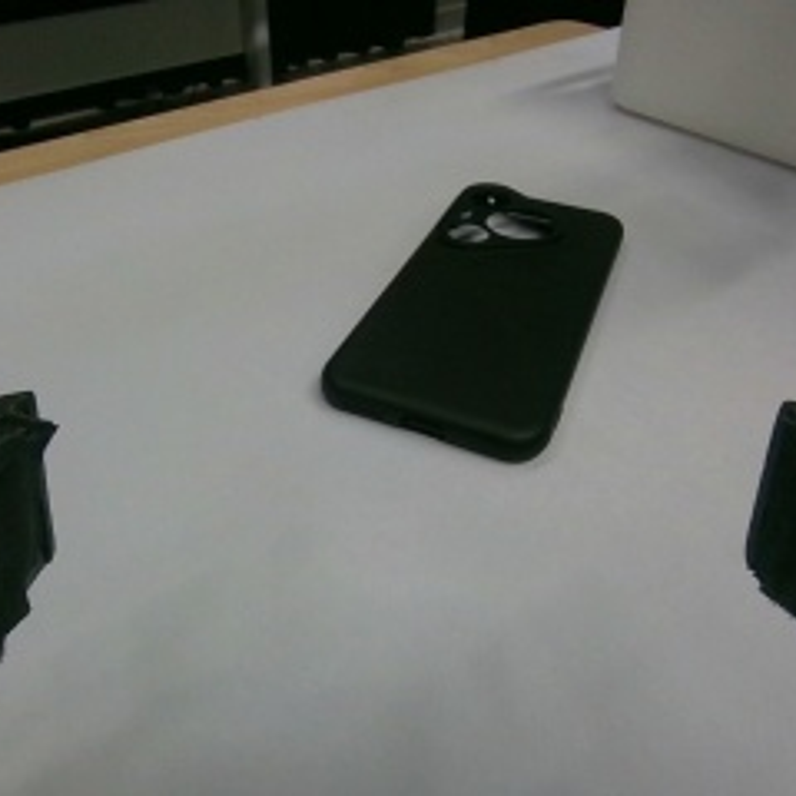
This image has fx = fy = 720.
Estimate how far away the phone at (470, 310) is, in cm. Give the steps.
Actual size ≈ 7.5 cm
Endpoints: (392, 283), (583, 350)
Apparent size = sqrt((583 - 392)^2 + (350 - 283)^2) = 202 px
Depth = focal length * actual size / apparent size = 720 * 7.5 / 202 = 26.7 cm
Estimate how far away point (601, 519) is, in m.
0.21
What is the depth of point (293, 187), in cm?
36.9
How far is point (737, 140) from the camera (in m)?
0.39
